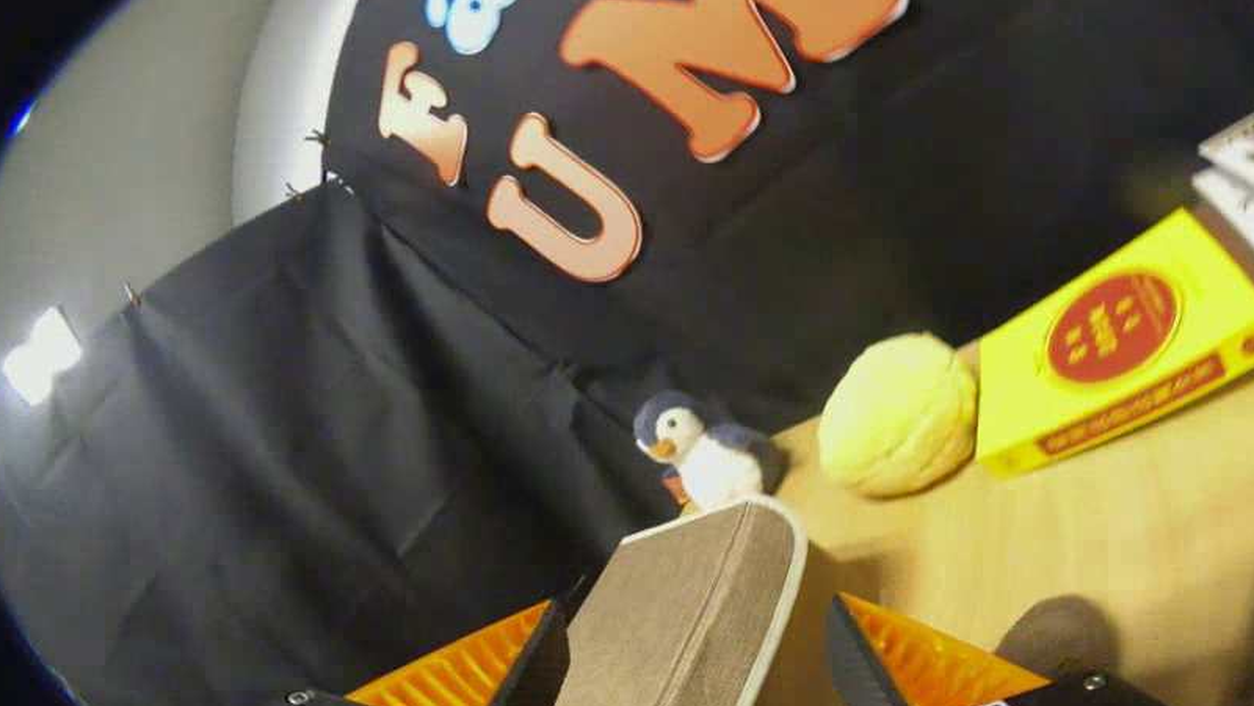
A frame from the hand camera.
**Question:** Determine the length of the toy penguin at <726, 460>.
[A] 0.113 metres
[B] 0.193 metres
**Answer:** B

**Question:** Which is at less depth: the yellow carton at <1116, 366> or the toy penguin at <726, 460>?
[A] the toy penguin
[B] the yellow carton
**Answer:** B

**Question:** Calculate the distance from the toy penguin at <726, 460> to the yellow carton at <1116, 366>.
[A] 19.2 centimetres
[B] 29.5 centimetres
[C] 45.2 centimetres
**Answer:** C

